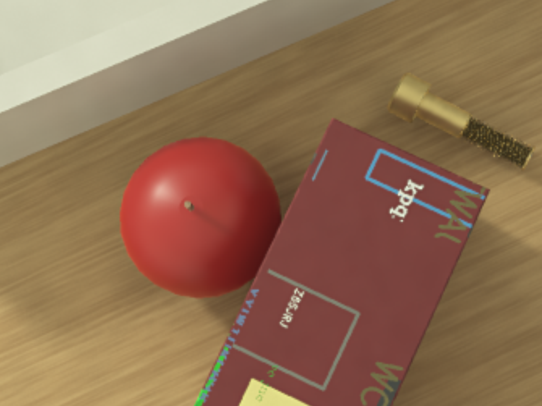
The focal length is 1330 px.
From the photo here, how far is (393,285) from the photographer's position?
1.588 ft

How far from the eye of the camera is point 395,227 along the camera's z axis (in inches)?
19.16

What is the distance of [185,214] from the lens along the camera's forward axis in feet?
1.67

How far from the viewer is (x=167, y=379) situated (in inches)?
22.04

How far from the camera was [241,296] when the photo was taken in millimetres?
562

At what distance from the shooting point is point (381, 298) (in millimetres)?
484

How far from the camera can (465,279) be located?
55.6cm

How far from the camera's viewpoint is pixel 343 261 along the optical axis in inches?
19.15
